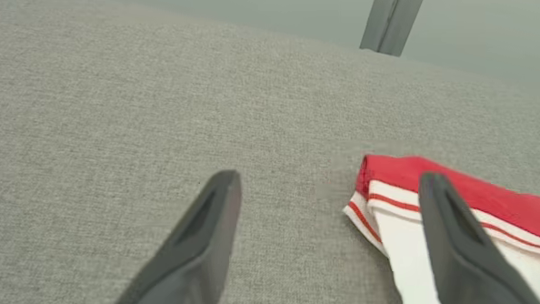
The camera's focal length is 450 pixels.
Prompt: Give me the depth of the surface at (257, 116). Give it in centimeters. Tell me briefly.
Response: The surface at (257, 116) appears at a camera distance of 29.5 cm.

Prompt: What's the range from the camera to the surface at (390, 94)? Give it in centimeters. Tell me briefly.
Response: Relative to the camera, the surface at (390, 94) sits at a depth of 35.2 cm.

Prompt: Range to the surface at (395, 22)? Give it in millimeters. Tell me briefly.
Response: In this image, the depth of the surface at (395, 22) is roughly 708 mm.

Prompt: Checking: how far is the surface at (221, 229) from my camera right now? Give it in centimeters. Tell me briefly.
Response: Relative to the camera, the surface at (221, 229) sits at a depth of 8.9 cm.

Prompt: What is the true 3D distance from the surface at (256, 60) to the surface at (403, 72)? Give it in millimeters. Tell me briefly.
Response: The estimated distance from the surface at (403, 72) to the surface at (256, 60) is 140 mm.

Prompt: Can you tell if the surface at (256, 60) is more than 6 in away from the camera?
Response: Yes

